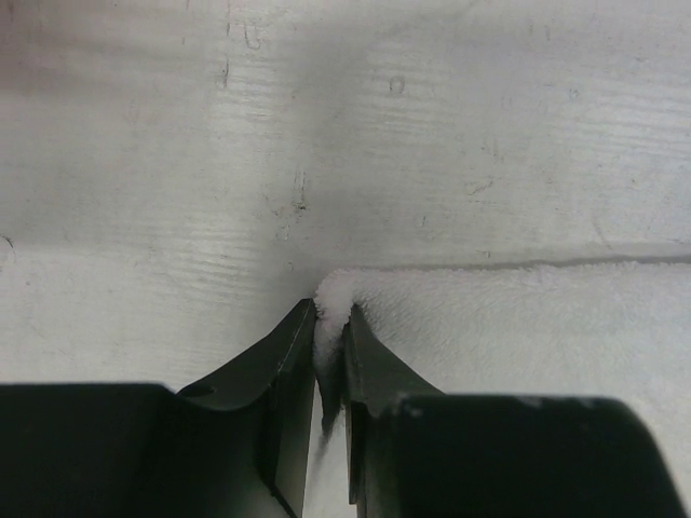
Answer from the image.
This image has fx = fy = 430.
**Question:** The point at (530, 91) — depth?
**Answer:** Approx. 132 millimeters.

**Question:** the point at (623, 212) or the point at (241, 19) nearer to camera
**Answer:** The point at (241, 19).

**Question:** How long would a straight line from the point at (489, 352) to the point at (530, 91) be?
**Answer:** Approx. 92 millimeters.

**Question:** Is the point at (489, 352) located more distant from the camera compared to the point at (574, 139)?
**Answer:** Yes.

**Question:** Determine whether the point at (28, 346) is located at a distance greater than 200 millimeters from the camera.
**Answer:** No.

**Question:** What's the depth to the point at (329, 171)?
**Answer:** Approx. 137 millimeters.

**Question:** How far is it from the point at (329, 171) over to the point at (241, 19)?
**Answer:** Approx. 50 millimeters.

**Question:** Estimate the true distance between the point at (574, 139) and the point at (28, 346).
**Answer:** Approx. 204 millimeters.

